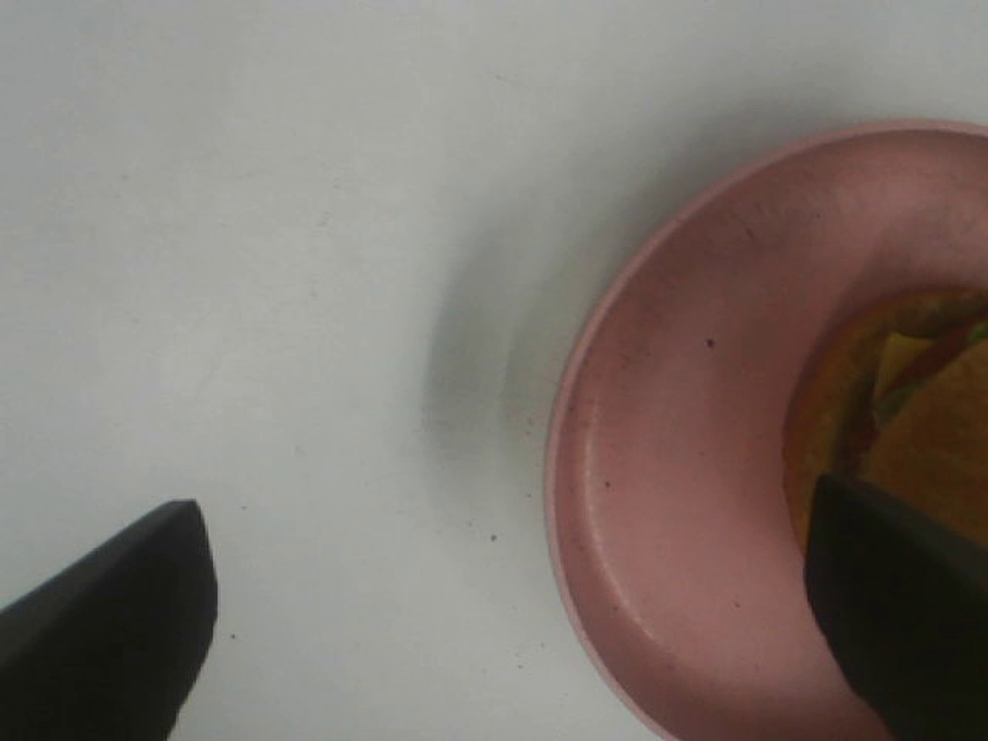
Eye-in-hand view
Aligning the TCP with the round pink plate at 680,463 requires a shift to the right.
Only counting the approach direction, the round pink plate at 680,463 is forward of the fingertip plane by 120 millimeters.
